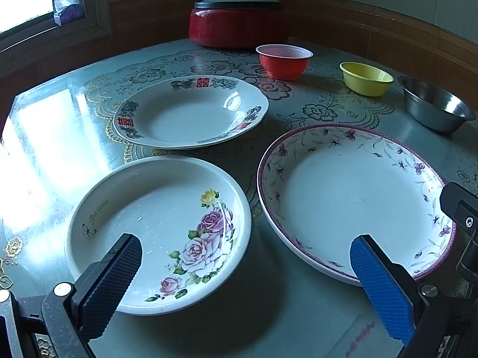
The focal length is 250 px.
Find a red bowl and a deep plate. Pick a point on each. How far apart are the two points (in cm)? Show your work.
Red bowl: pixel (284, 62), depth ≈ 42.8 cm
Deep plate: pixel (191, 111), depth ≈ 33.5 cm
Difference across the image ≈ 18.2 cm
Depth difference = 42.8 − 33.5 = 9.3 cm
Total distance = √(difference across the image² + depth difference²) = √(18.2² + 9.3²) = 20.4 cm
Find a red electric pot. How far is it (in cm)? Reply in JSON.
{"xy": [237, 19], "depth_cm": 61.3}
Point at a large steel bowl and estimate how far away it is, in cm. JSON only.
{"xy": [447, 115], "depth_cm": 28.0}
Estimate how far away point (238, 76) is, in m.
0.50
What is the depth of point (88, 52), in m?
1.08
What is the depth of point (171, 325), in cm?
13.2
